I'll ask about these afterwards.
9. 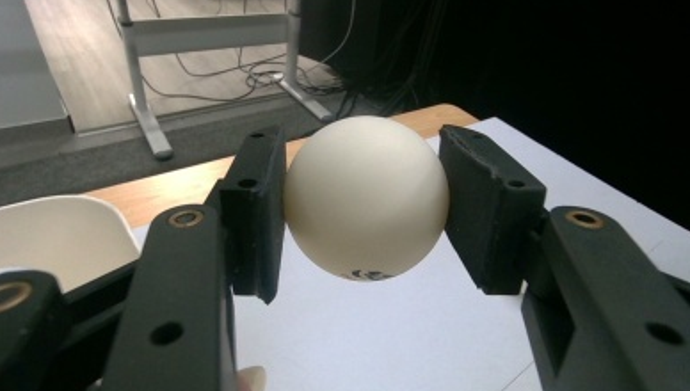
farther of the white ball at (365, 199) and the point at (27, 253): The point at (27, 253).
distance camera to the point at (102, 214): 20 cm.
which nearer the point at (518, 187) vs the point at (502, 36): The point at (518, 187).
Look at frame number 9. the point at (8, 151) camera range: 143 cm.
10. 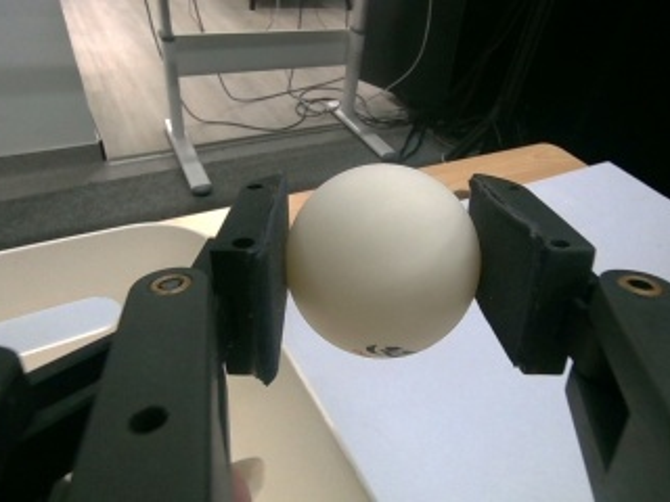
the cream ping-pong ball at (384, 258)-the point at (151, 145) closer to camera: The cream ping-pong ball at (384, 258).
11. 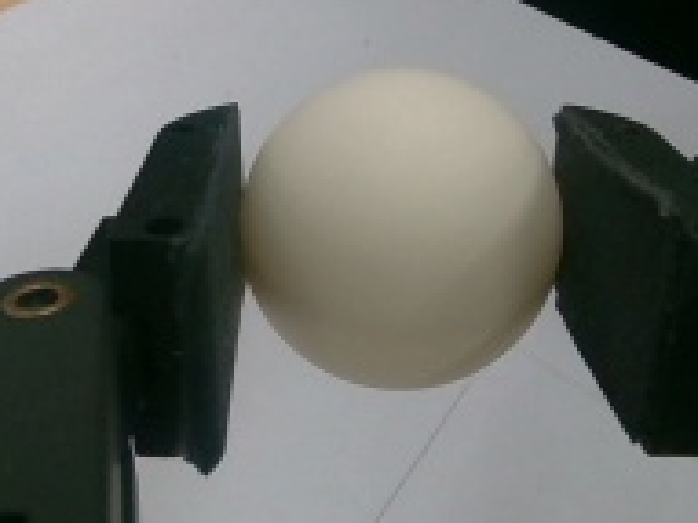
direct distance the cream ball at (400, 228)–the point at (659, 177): 3 cm.
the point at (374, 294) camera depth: 10 cm.
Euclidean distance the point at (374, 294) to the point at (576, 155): 3 cm.
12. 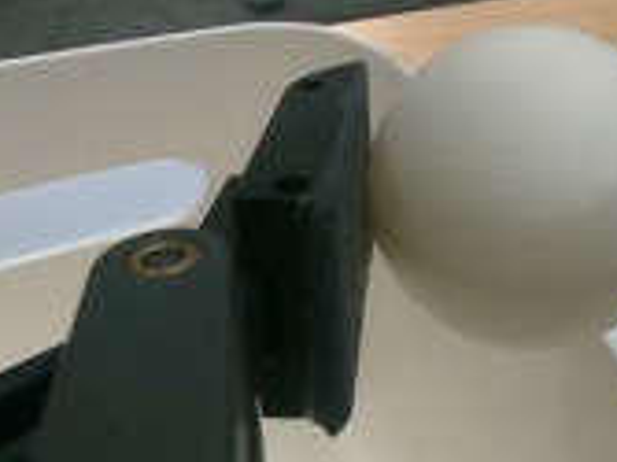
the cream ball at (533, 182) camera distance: 10 cm.
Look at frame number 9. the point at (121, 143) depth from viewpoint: 159 cm.
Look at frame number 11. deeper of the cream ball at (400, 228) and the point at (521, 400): The point at (521, 400).
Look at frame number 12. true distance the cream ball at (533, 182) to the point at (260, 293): 4 cm.
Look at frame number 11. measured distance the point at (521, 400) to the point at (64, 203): 20 cm.
